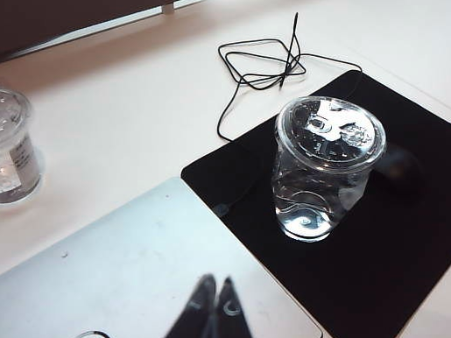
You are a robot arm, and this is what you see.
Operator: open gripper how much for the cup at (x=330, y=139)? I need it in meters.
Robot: Approximately 0.086 m.
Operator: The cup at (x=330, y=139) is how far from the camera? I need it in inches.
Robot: 13.6 in or so.
